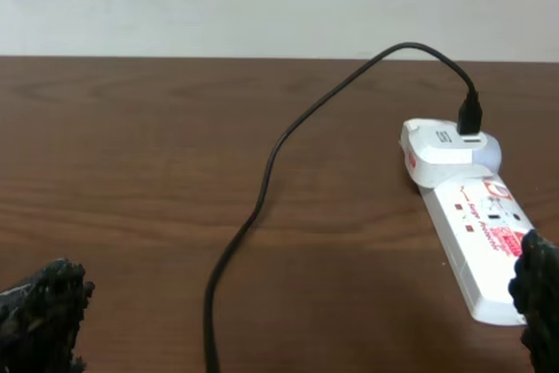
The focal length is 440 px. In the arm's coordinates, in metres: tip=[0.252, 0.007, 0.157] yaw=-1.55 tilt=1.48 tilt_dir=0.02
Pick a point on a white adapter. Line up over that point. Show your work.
White adapter: pixel (483, 226)
Where the gripper would land: below the picture
Gap right in the picture ≈ 0.142 m
Gap up in the picture ≈ 0.168 m
Picture right, in the arm's axes = (cos(yaw), sin(yaw)) = (cos(-1.55), sin(-1.55)) = (0.021, -1.000)
Picture up, in the arm's axes = (-sin(yaw), cos(yaw)) = (1.000, 0.021)
Move = gap right × picture right + gap up × picture up = 0.142 × (0.021, -1.000) + 0.168 × (1.000, 0.021) = (0.171, -0.138) m
New position = tip + move = (0.252, 0.007) + (0.171, -0.138) = (0.423, -0.131) m
Length of the move = √(0.171² + (-0.138)²) = 0.220 m
Lined up to begin with (within 0.02 m)? 0.220 ≥ 0.02, so no
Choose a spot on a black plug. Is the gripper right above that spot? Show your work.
Black plug: pixel (471, 109)
Where the gripper would land: below the picture
Gap right in the picture ≈ 0.146 m
Gap up in the picture ≈ 0.239 m
Picture right, in the arm's axes = (cos(yaw), sin(yaw)) = (cos(-1.55), sin(-1.55)) = (0.021, -1.000)
Picture up, in the arm's axes = (-sin(yaw), cos(yaw)) = (1.000, 0.021)
Move = gap right × picture right + gap up × picture up = 0.146 × (0.021, -1.000) + 0.239 × (1.000, 0.021) = (0.242, -0.141) m
New position = tip + move = (0.252, 0.007) + (0.242, -0.141) = (0.494, -0.134) m
Length of the move = √(0.242² + (-0.141)²) = 0.280 m
Lined up (within 0.02 m)? 0.280 ≥ 0.02, so no
